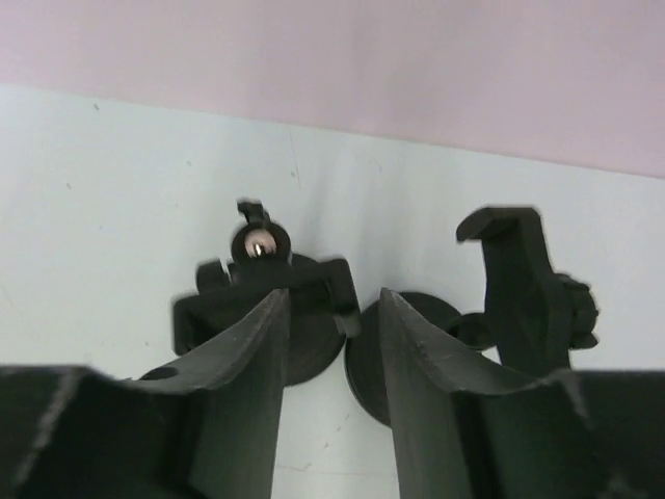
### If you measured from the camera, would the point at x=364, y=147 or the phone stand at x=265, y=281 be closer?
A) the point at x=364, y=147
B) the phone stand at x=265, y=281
B

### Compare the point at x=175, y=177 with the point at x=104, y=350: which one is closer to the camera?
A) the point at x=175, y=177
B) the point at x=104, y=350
B

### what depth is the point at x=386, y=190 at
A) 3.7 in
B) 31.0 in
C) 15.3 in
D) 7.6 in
C

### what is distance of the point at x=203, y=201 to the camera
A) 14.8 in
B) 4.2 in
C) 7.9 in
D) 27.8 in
A

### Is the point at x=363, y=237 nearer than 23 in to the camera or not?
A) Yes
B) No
A

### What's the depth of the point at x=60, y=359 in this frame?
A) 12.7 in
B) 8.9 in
A

